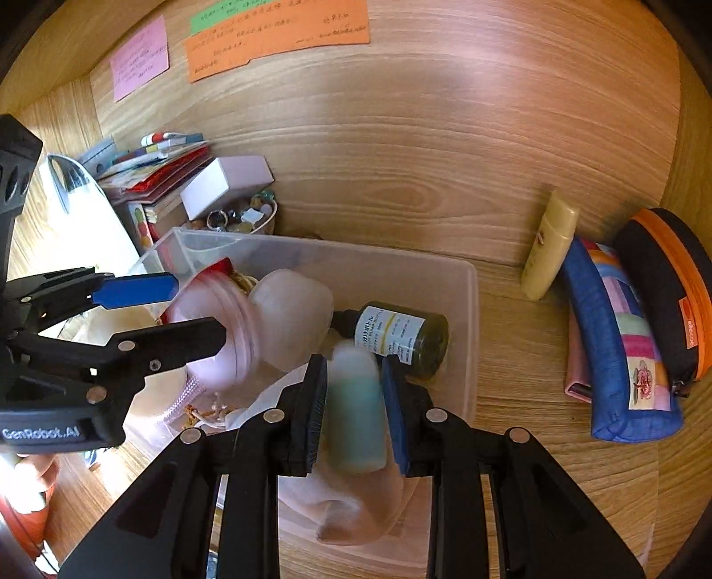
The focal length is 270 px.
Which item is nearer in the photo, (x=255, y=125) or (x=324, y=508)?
(x=324, y=508)

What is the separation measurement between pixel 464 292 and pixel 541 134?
0.16m

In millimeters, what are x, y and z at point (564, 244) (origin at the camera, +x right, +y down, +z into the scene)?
(170, -40, 170)

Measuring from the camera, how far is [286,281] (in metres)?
0.17

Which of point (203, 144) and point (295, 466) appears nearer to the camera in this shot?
point (295, 466)

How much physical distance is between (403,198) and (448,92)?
11.2 cm

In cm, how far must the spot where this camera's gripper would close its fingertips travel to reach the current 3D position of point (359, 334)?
4.3

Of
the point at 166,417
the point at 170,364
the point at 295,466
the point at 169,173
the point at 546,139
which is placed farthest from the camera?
the point at 169,173

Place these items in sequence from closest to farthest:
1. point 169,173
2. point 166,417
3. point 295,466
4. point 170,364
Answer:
point 295,466 < point 170,364 < point 166,417 < point 169,173

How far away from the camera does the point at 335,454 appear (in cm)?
9.4

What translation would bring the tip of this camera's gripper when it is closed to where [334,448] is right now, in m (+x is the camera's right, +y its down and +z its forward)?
(-0.008, 0.024, -0.034)

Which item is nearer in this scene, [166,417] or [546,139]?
[166,417]

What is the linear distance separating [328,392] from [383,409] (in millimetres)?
24

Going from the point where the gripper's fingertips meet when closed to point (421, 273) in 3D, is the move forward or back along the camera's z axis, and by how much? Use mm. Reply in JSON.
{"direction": "forward", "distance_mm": 41}

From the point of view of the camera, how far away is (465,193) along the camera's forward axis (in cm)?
22.7

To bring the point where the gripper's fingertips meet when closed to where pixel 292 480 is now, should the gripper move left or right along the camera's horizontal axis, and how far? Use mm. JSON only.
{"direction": "left", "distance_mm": 24}

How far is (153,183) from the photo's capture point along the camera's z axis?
194 mm

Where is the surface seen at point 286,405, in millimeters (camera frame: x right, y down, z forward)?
(-22, 37, 84)

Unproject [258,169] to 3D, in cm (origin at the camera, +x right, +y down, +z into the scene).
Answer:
(-9.7, -12.7, 24.8)

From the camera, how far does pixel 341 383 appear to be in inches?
4.40

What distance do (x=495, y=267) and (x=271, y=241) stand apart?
220mm

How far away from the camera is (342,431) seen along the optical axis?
3.85 inches

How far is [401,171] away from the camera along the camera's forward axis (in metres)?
0.23

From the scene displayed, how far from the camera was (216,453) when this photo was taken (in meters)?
0.06

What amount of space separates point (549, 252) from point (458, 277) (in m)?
0.11

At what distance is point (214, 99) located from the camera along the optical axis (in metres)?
0.21

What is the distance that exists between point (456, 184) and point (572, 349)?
17.7 cm
